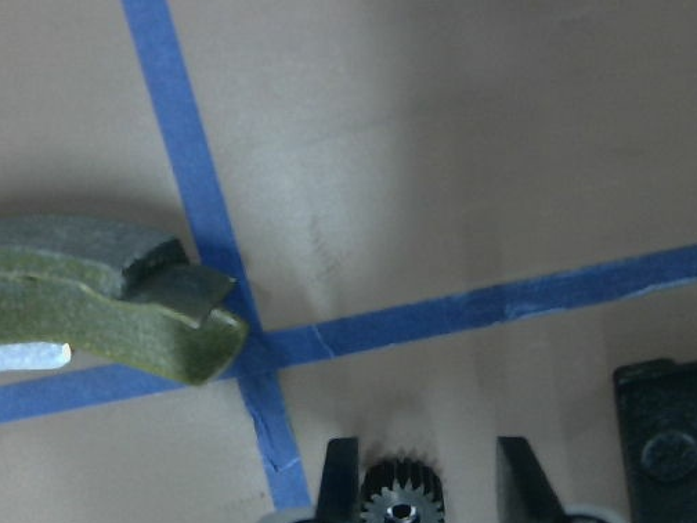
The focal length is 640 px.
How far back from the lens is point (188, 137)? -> 15.0 cm or so.
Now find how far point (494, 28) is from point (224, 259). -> About 8.3 cm apart.
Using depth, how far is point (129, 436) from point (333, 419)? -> My estimate is 5.4 cm.
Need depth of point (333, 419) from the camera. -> Its depth is about 16.7 cm.
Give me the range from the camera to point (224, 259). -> Estimated at 15.7 cm.
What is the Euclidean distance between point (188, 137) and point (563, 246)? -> Around 9.2 cm.
